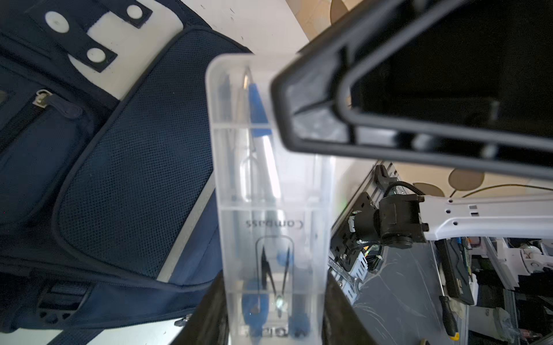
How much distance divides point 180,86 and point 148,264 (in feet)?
0.542

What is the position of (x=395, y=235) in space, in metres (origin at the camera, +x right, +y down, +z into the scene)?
(0.219, 0.110, 0.355)

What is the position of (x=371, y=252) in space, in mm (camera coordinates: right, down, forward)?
(218, 174, 442)

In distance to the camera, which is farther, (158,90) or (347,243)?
(347,243)

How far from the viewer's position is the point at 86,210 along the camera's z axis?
0.157 m

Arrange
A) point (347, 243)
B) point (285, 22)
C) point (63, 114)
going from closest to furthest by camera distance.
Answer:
1. point (63, 114)
2. point (347, 243)
3. point (285, 22)

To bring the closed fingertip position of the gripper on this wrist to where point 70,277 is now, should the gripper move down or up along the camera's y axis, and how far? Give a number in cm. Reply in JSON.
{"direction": "down", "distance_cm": 3.3}

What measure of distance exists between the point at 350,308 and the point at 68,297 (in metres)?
0.232

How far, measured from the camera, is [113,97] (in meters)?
0.185

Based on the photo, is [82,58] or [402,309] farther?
[402,309]

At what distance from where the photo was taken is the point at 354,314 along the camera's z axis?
67 mm

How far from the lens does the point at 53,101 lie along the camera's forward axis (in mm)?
163

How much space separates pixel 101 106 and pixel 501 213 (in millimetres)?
523

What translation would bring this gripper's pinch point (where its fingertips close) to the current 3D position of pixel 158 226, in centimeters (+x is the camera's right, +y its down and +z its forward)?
(-10.7, -0.3, 8.0)

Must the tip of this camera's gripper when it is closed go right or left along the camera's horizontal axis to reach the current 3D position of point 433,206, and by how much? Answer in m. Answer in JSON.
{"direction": "right", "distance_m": 0.270}

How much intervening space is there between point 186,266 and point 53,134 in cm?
15.4

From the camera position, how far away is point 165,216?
0.178m

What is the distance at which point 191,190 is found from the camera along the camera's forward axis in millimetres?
187

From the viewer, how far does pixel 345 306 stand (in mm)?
70

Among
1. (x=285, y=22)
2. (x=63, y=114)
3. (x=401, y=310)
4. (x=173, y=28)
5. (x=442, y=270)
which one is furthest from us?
(x=442, y=270)

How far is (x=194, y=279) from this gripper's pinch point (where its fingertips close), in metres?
0.143

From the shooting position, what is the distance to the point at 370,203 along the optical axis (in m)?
0.500

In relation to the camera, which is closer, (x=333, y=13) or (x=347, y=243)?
(x=347, y=243)

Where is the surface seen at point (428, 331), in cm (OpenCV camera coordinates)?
(39.1, 38.5, 49.3)

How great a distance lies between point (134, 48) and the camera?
20.2 cm

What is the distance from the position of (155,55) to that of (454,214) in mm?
468

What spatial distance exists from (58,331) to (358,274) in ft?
1.488
